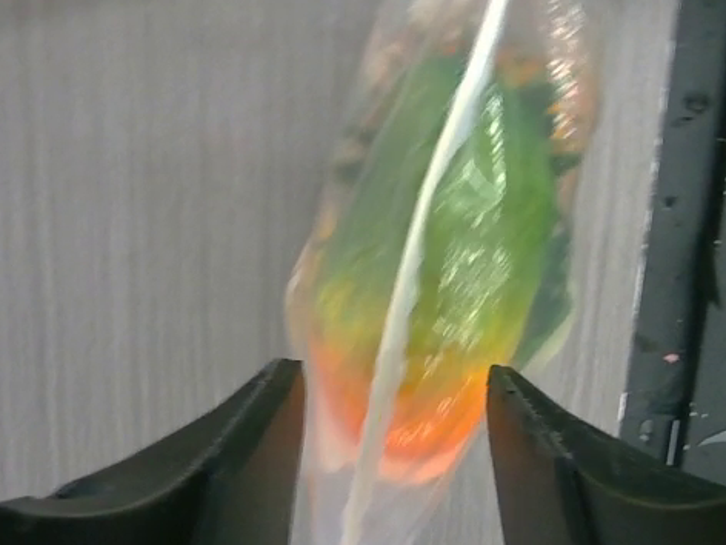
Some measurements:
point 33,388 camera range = 41.9 cm
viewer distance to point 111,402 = 41.2 cm
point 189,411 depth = 40.5 cm
